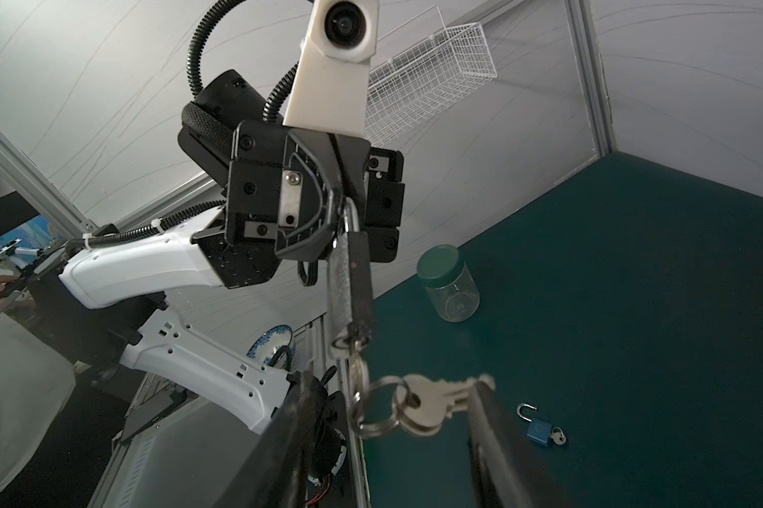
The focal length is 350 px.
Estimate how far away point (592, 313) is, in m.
0.527
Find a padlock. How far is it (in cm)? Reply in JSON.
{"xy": [350, 274], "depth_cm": 10.4}
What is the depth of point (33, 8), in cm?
53.0
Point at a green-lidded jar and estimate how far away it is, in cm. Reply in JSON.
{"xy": [450, 288], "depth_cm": 58.8}
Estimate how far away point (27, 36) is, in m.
0.540
